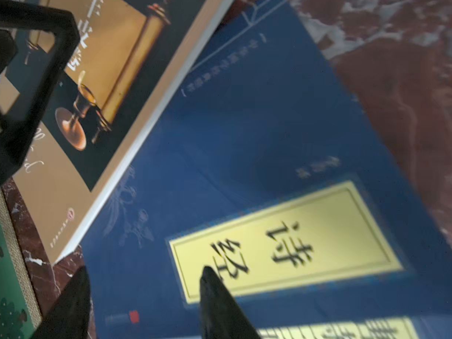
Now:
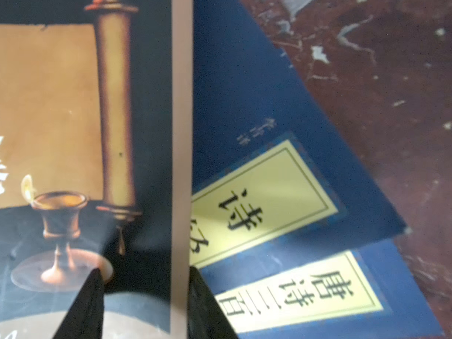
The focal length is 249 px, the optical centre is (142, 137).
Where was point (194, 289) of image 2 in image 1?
on the gripper
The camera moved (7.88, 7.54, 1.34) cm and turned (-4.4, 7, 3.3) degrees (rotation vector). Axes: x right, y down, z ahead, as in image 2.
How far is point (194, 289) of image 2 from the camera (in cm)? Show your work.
In image 1: it moves with the camera, so can't triangulate
Depth: about 8.1 cm
